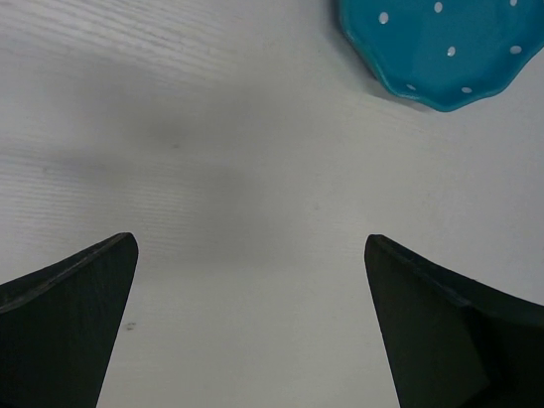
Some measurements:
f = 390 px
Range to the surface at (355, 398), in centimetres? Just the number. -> 37.4
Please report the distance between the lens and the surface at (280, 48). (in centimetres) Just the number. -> 24.1
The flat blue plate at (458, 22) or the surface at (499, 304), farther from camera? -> flat blue plate at (458, 22)
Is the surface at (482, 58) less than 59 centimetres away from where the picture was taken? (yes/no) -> Yes
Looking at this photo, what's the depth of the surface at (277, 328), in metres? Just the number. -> 0.312
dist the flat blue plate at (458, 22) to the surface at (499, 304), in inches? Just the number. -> 10.0
